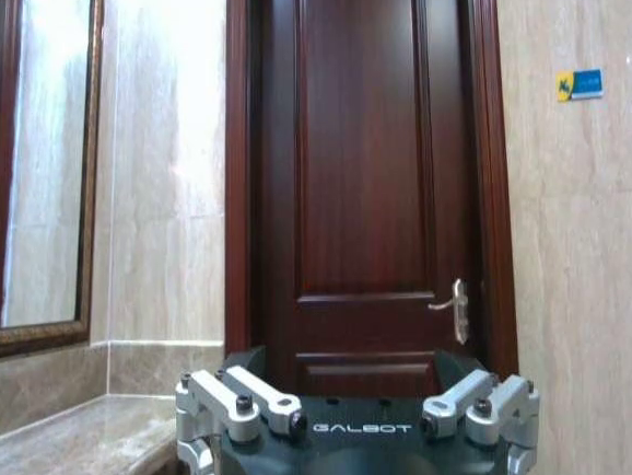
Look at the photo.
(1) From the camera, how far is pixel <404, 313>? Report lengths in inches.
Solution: 44.9 inches
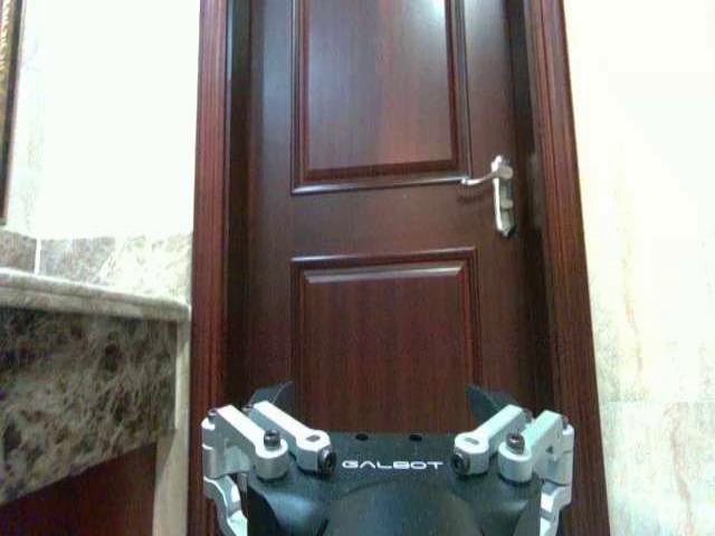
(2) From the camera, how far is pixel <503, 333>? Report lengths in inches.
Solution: 34.0 inches
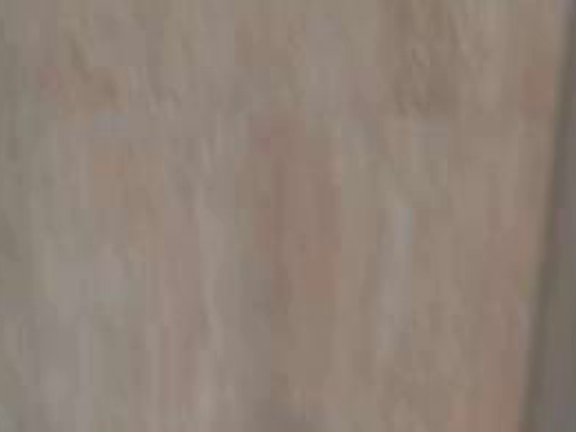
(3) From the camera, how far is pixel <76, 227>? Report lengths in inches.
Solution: 14.9 inches
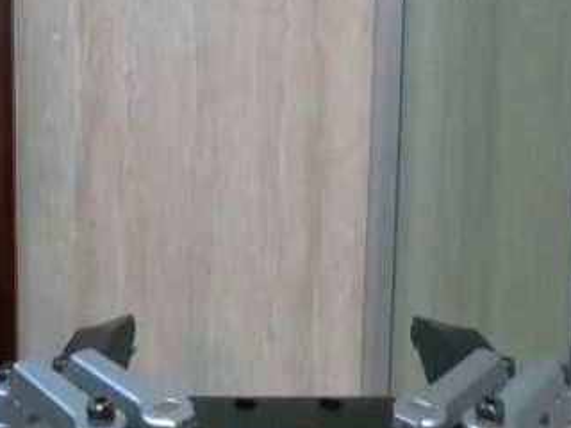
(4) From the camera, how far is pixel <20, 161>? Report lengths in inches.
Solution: 31.0 inches
